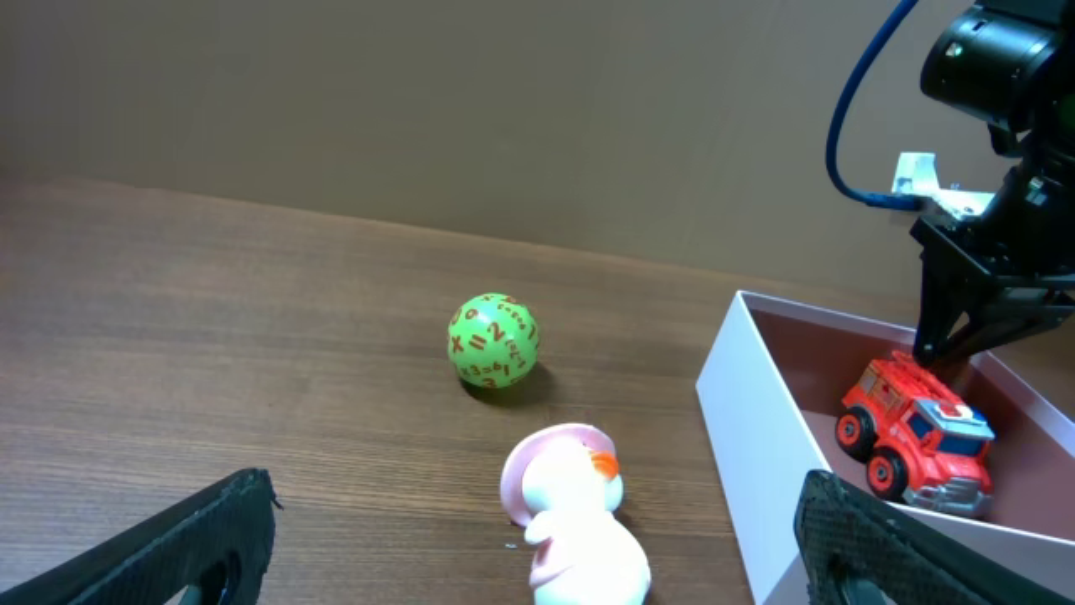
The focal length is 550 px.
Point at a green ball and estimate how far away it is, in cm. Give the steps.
Location: (494, 333)
Edge pixels: (493, 294), (493, 387)
Size in the image = 387 − 294 = 93 px
True size ≈ 6.2 cm
Distance = focal length × true size / size in the image = 550 × 6.2 / 93 = 36.7 cm
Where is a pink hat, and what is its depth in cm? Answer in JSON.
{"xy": [583, 434], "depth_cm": 29.5}
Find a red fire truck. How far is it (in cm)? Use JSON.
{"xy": [912, 431], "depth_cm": 34.3}
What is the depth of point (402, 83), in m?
0.521
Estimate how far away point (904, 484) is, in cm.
33.2
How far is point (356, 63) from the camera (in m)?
0.508
